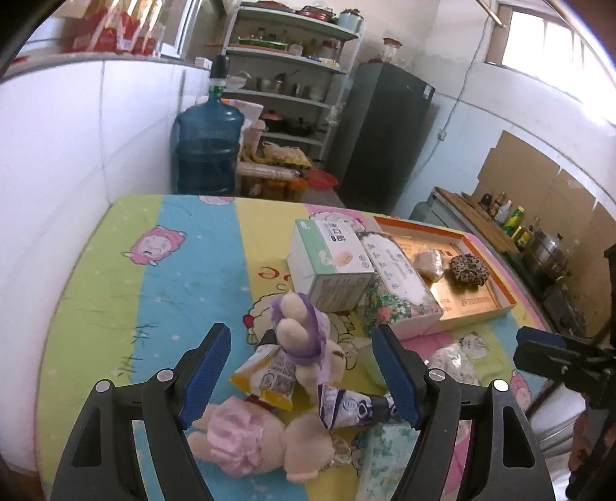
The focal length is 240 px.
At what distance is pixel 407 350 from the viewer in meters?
0.090

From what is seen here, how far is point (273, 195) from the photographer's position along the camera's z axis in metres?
1.008

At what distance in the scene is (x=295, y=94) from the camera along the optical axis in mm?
1703

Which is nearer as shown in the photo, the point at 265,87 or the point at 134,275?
the point at 134,275

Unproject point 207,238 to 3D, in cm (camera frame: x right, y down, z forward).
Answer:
(-13.2, -3.5, 30.7)

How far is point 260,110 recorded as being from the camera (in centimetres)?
107.1

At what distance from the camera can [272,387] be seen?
0.552 ft

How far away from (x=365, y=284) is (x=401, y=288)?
0.135ft

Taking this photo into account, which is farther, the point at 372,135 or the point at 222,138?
the point at 372,135

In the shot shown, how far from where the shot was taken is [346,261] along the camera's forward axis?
23.6 centimetres

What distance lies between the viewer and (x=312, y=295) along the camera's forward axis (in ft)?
0.769

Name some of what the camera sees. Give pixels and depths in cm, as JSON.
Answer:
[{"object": "orange tray", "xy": [501, 287], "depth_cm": 38.5}, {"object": "plush doll", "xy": [304, 339], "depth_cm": 14.5}]

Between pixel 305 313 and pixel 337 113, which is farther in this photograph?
pixel 337 113

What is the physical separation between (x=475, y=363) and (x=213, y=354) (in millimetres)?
345

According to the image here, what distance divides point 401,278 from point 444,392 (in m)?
0.201

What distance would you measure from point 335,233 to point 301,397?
0.576ft

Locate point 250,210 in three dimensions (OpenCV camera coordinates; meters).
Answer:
(-0.088, -0.089, 0.384)

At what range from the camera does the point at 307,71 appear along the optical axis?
162.2 cm
